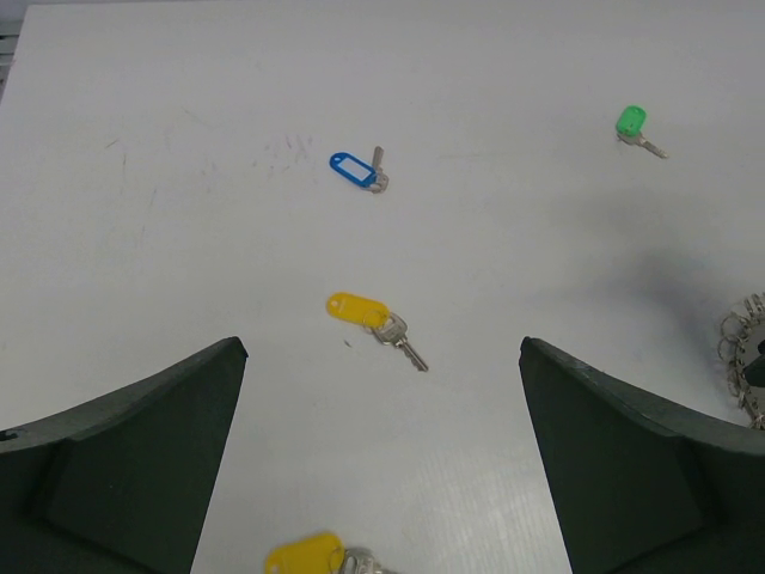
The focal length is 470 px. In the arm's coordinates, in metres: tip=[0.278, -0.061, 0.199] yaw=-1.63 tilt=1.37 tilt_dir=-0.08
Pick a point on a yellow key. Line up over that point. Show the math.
Yellow key: pixel (317, 555)
Where the gripper would land: (365, 450)
Offset right in the image ~ -0.028 m
Offset up in the image ~ -0.063 m
Image right, in the arm's axes = (cos(yaw), sin(yaw)) = (cos(-1.63), sin(-1.63)) = (-0.059, -0.998)
Image up, in the arm's axes = (-sin(yaw), cos(yaw)) = (0.998, -0.059)
Move = offset right * image right + offset up * image up = -0.028 * (-0.059, -0.998) + (-0.063) * (0.998, -0.059) = (-0.061, 0.032) m
New position = tip + move = (0.278, -0.061) + (-0.061, 0.032) = (0.217, -0.029) m
Distance to move = sqrt((-0.061)**2 + 0.032**2) = 0.069 m
Lined up to begin with (within 0.02 m)? 0.069 >= 0.02, so no
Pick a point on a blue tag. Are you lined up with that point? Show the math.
Blue tag: pixel (349, 166)
Where the gripper would land: (365, 450)
Offset right in the image ~ -0.018 m
Offset up in the image ~ 0.243 m
Image right, in the arm's axes = (cos(yaw), sin(yaw)) = (cos(-1.63), sin(-1.63)) = (-0.059, -0.998)
Image up, in the arm's axes = (-sin(yaw), cos(yaw)) = (0.998, -0.059)
Move = offset right * image right + offset up * image up = -0.018 * (-0.059, -0.998) + 0.243 * (0.998, -0.059) = (0.244, 0.004) m
New position = tip + move = (0.278, -0.061) + (0.244, 0.004) = (0.522, -0.057) m
Distance to move = sqrt(0.244**2 + 0.004**2) = 0.244 m
Lined up (within 0.02 m)? 0.244 >= 0.02, so no
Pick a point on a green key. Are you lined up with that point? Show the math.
Green key: pixel (630, 122)
Where the gripper would land: (365, 450)
Offset right in the image ~ 0.262 m
Offset up in the image ~ 0.318 m
Image right, in the arm's axes = (cos(yaw), sin(yaw)) = (cos(-1.63), sin(-1.63)) = (-0.059, -0.998)
Image up, in the arm's axes = (-sin(yaw), cos(yaw)) = (0.998, -0.059)
Move = offset right * image right + offset up * image up = 0.262 * (-0.059, -0.998) + 0.318 * (0.998, -0.059) = (0.302, -0.280) m
New position = tip + move = (0.278, -0.061) + (0.302, -0.280) = (0.580, -0.341) m
Distance to move = sqrt(0.302**2 + (-0.280)**2) = 0.412 m
Lined up (within 0.02 m)? 0.412 >= 0.02, so no
